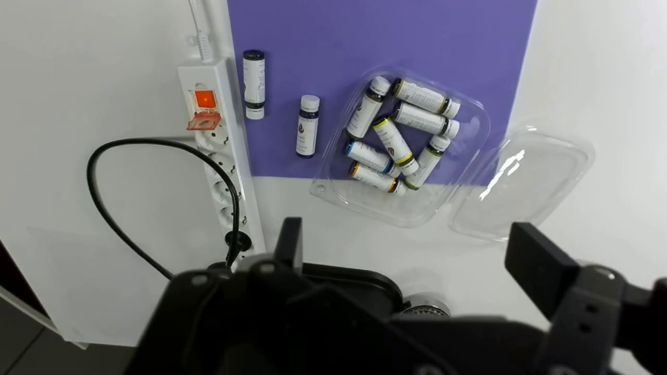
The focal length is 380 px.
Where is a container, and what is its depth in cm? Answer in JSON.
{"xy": [501, 184], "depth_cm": 51.2}
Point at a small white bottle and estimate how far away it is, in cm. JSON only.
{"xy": [309, 113], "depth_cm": 45.7}
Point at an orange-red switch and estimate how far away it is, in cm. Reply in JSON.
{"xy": [205, 95], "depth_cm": 44.3}
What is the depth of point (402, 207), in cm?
54.7
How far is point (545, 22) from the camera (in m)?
0.40
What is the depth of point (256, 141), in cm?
51.0
